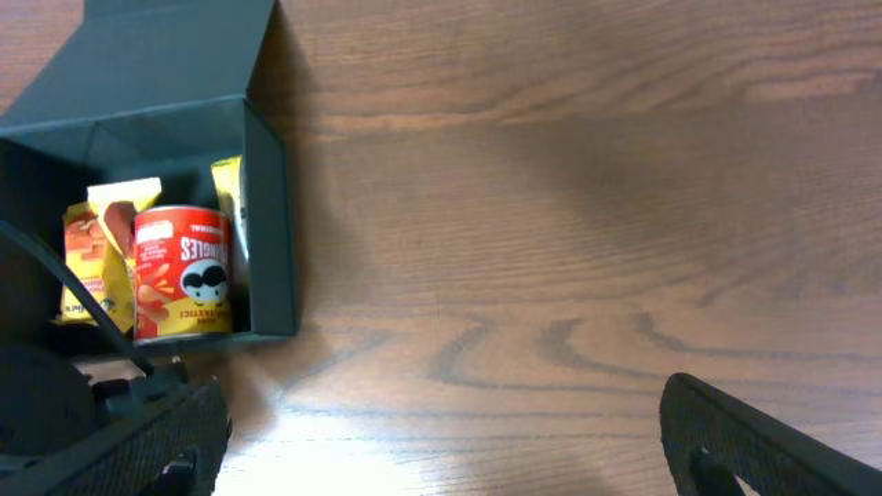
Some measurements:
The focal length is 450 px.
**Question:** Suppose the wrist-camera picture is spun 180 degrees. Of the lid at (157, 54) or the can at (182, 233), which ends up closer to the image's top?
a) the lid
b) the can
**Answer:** b

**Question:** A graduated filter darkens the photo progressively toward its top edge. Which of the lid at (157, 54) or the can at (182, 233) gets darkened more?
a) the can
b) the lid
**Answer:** b

